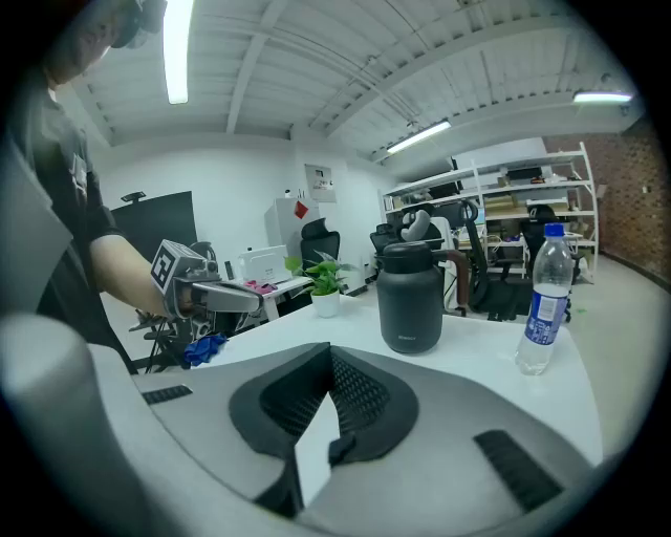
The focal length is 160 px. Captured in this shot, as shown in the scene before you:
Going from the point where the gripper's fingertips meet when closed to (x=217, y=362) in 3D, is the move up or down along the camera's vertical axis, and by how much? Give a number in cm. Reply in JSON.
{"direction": "down", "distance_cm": 21.6}

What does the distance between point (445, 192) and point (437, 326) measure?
5659 mm

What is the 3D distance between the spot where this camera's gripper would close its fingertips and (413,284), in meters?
0.210

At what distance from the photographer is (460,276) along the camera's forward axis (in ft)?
0.823

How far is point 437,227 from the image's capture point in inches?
46.40

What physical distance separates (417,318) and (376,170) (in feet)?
13.130

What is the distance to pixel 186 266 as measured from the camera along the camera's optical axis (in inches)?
7.36

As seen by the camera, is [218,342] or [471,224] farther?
[471,224]

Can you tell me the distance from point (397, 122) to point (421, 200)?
2.199 metres

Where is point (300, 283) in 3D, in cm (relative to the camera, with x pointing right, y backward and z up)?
(-21.7, -101.6, -13.6)

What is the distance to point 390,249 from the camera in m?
0.303

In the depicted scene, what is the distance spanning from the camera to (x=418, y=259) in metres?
0.264

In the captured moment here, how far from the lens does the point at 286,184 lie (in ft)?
7.035

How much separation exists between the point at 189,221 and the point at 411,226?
2021 millimetres

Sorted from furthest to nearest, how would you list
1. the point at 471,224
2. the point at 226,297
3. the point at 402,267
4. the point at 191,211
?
the point at 191,211
the point at 471,224
the point at 402,267
the point at 226,297

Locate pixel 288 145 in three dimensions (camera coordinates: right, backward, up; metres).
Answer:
(-0.710, -2.125, 1.876)

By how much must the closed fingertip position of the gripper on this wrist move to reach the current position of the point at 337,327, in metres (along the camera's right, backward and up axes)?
(0.018, -0.344, -0.141)

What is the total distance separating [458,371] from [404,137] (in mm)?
3948

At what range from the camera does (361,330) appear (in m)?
0.412

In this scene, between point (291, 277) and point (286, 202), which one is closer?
point (291, 277)

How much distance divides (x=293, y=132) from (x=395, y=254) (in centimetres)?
276.2

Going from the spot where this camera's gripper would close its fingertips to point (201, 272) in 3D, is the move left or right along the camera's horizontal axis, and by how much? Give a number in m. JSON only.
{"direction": "left", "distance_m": 0.203}

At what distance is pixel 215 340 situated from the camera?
1.250 feet

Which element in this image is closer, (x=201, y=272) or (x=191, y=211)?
(x=201, y=272)

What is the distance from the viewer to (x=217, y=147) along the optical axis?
1528mm

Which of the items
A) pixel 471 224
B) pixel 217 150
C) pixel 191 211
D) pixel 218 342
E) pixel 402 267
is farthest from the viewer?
pixel 217 150

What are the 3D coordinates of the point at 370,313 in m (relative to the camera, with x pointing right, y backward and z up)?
(0.123, -0.502, -0.167)
